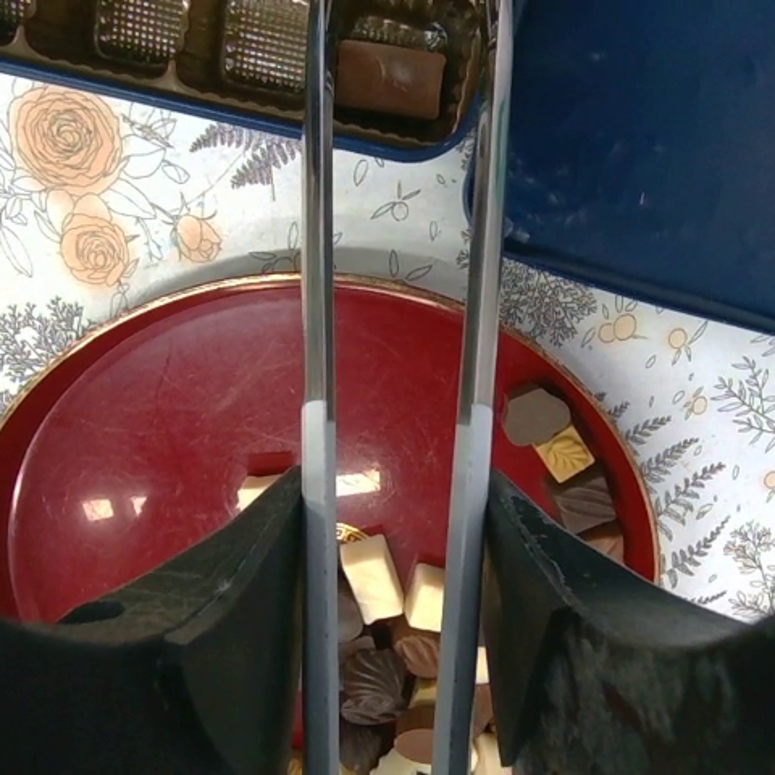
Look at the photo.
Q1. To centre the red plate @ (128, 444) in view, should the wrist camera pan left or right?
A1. left

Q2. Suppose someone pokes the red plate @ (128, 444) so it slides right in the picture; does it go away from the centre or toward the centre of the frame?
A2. toward the centre

